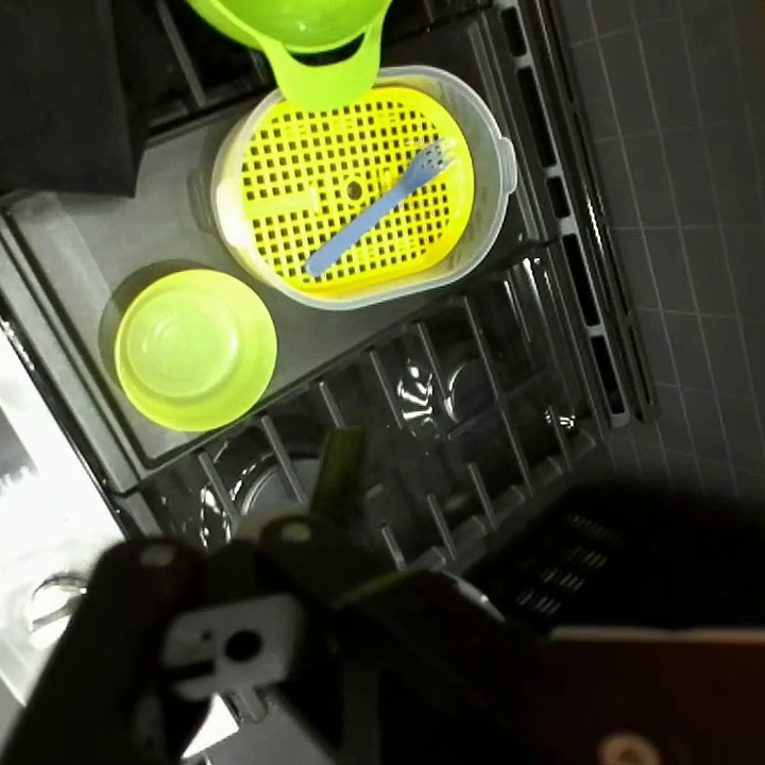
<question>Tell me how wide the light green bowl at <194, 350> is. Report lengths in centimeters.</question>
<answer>Roughly 12.1 cm.</answer>
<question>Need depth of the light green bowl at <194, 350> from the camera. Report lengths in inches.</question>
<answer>Maybe 23.9 in.</answer>
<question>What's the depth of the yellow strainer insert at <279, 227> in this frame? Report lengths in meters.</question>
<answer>It's roughly 0.612 m from the lens.</answer>
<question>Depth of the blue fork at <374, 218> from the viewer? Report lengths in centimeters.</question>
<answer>65.7 cm from the camera.</answer>
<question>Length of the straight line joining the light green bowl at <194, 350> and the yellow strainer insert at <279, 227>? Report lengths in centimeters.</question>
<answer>It comes to 11.6 cm.</answer>
